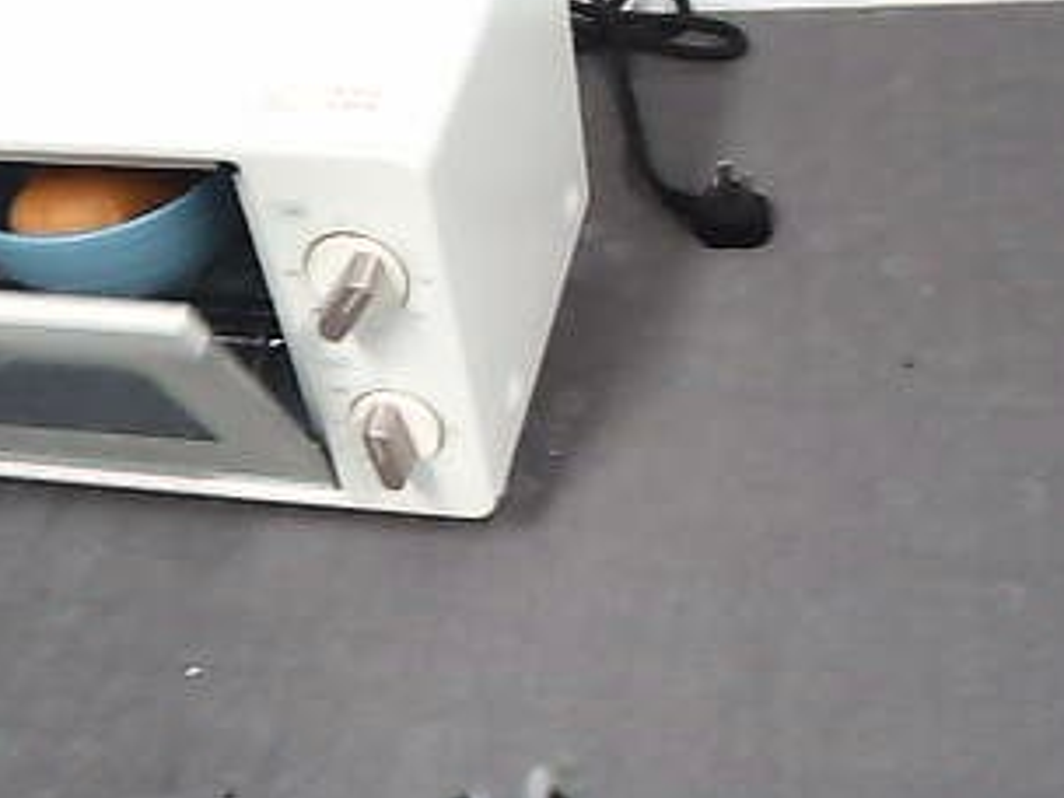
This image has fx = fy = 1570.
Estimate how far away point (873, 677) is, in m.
0.592
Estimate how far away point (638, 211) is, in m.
0.783
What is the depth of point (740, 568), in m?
0.632
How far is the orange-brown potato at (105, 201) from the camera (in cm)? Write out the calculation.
Actual size: about 5.7 cm
Opposite edges: (12, 201), (169, 201)
Apparent size = 169 - 12 = 157 px
Distance = focal length * actual size / apparent size = 1570 * 5.7 / 157 = 57.0 cm
